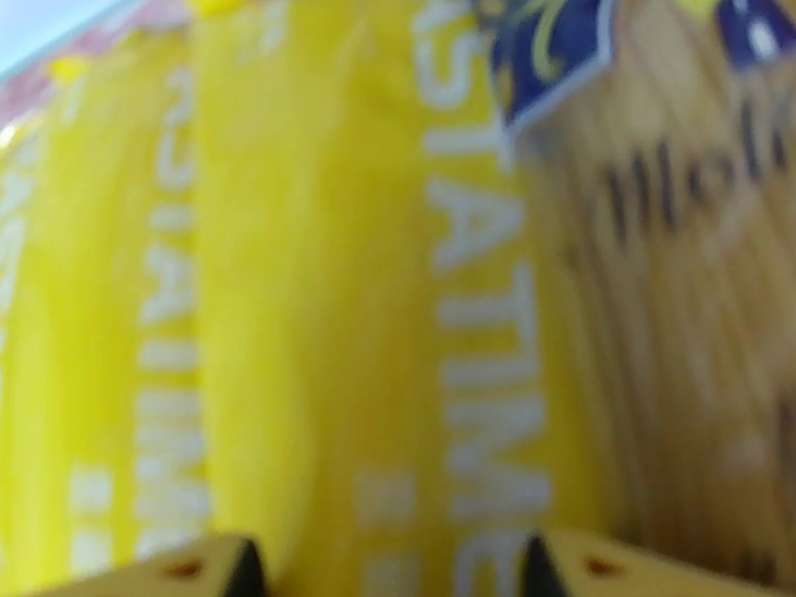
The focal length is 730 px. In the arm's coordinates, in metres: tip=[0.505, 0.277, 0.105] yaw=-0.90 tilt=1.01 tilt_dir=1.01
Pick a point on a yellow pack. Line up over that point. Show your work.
Yellow pack: pixel (398, 413)
Where the gripper would land: (421, 578)
Error right in the picture ≈ -0.003 m
Error up in the picture ≈ 0.024 m
Picture right, in the arm's axes = (cos(yaw), sin(yaw)) = (cos(-0.90), sin(-0.90)) = (0.622, -0.783)
Picture up, in the arm's axes = (-sin(yaw), cos(yaw)) = (0.783, 0.622)
Move = error right · picture right + error up · picture up = -0.003 · (0.622, -0.783) + 0.024 · (0.783, 0.622) = (0.017, 0.017) m
Target = tip + move = (0.505, 0.277) + (0.017, 0.017) = (0.522, 0.294) m
Distance to move = √(0.017² + 0.017²) = 0.024 m
Lined up already (within 0.02 m)? 0.024 ≥ 0.02, so no
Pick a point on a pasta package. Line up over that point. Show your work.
Pasta package: pixel (750, 207)
Where the gripper would land: (421, 578)
Error right in the picture ≈ 0.051 m
Error up in the picture ≈ 0.042 m
Picture right, in the arm's axes = (cos(yaw), sin(yaw)) = (cos(-0.90), sin(-0.90)) = (0.622, -0.783)
Picture up, in the arm's axes = (-sin(yaw), cos(yaw)) = (0.783, 0.622)
Move = error right · picture right + error up · picture up = 0.051 · (0.622, -0.783) + 0.042 · (0.783, 0.622) = (0.065, -0.014) m
Target = tip + move = (0.505, 0.277) + (0.065, -0.014) = (0.570, 0.263) m
Distance to move = √(0.065² + (-0.014)²) = 0.066 m
Lined up already (within 0.02 m)? 0.066 ≥ 0.02, so no
